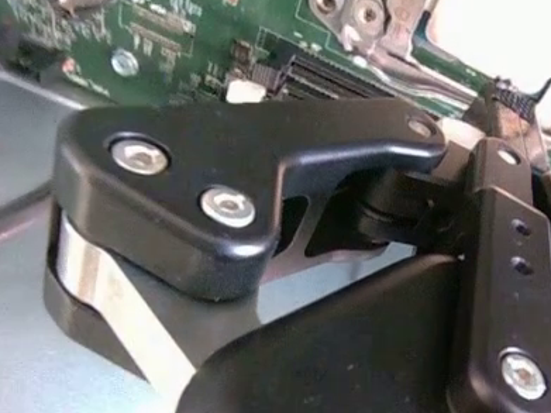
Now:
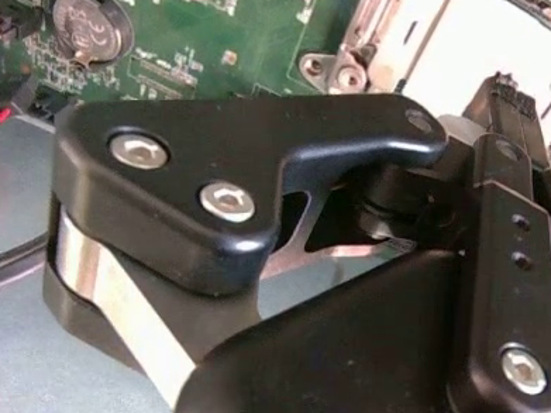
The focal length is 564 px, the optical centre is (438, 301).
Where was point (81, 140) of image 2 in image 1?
on the gripper
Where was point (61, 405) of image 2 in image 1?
[45, 389]
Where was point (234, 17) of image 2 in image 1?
out of view
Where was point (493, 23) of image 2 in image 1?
out of view
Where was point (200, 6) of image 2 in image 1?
out of view
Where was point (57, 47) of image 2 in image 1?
out of view
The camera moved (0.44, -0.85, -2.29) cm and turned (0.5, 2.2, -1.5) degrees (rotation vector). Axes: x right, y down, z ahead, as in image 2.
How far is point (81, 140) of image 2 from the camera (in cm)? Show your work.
Match in image 1: it moves with the camera, so can't triangulate
Depth by eye ≈ 6.9 cm
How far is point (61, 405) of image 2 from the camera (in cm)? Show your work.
Match in image 1: (45, 389)
Lens distortion: too large to triangulate
Depth by eye ≈ 14.3 cm
